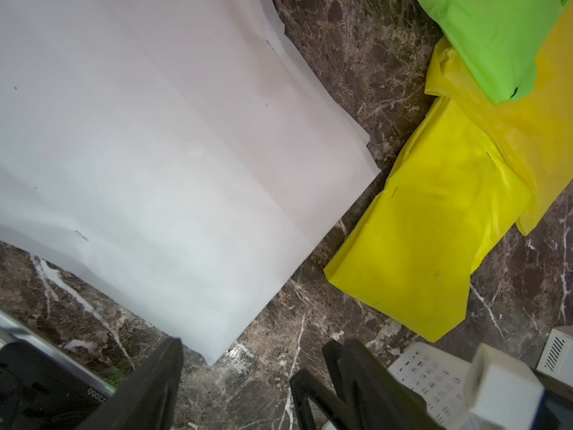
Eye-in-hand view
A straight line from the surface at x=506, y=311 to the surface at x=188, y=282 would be 522 millimeters long.
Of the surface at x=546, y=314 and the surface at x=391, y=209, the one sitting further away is the surface at x=546, y=314.
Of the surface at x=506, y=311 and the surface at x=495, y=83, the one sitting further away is the surface at x=506, y=311.
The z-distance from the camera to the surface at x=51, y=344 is 194 millimeters.
